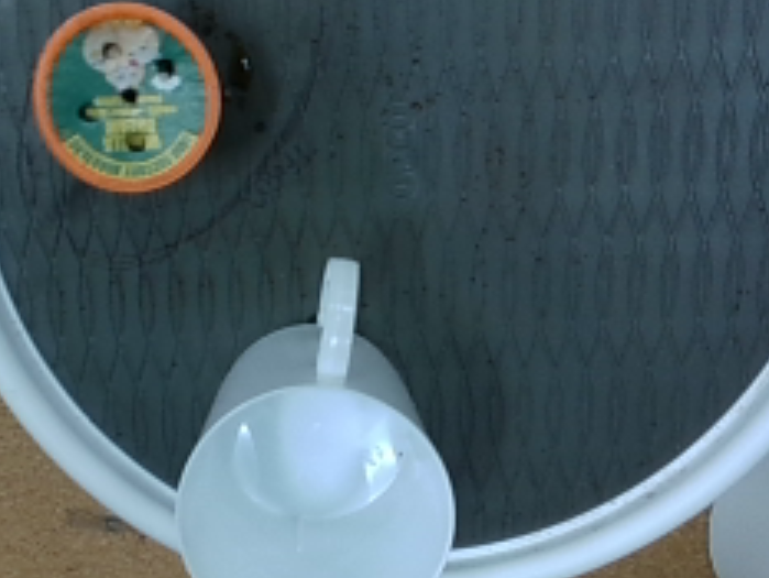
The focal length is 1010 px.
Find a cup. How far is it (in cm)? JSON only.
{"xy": [318, 520], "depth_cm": 33.1}
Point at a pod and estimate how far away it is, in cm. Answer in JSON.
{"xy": [127, 97], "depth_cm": 27.8}
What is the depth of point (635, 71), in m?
0.309
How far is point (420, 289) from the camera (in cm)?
33.1
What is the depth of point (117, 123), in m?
0.280
